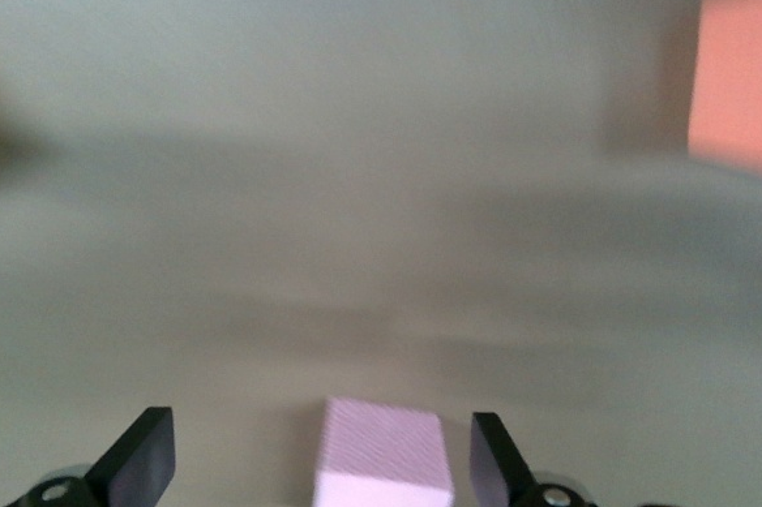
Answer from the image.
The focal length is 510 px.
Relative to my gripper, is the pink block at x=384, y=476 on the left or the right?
right
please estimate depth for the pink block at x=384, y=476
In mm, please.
~233 millimeters
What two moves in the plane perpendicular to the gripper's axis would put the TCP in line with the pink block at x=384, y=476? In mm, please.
right: 24 millimeters, down: 50 millimeters
